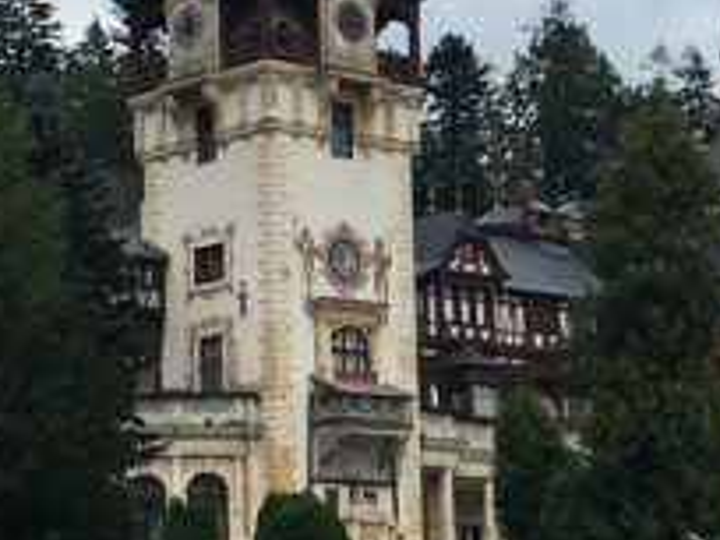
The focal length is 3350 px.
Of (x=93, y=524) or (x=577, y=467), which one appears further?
(x=577, y=467)

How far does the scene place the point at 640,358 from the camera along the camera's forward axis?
2880 inches

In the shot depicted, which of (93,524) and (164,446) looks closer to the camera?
(93,524)

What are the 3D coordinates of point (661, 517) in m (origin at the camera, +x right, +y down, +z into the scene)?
(6.48, 5.32, 72.01)

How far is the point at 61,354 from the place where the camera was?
64596mm

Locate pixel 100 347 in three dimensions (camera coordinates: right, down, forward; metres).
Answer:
(-5.77, 1.72, 75.46)

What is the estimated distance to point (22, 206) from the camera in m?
73.2

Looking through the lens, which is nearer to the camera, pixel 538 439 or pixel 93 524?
pixel 93 524

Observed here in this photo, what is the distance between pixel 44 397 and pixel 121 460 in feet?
6.66

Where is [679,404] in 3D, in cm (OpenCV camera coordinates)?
(689, 291, 7226)

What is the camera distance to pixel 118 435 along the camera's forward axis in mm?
64078

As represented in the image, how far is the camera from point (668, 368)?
73.0 meters

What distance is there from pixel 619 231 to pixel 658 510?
6570mm

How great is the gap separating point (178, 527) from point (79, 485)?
38.2 feet

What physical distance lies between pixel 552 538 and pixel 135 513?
42.1ft

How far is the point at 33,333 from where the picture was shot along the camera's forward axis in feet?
211

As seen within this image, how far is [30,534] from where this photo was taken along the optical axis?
61.9m

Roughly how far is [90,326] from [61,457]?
35.5 feet

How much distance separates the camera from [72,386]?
210 ft

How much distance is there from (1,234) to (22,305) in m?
7.60

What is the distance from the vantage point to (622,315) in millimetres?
73574
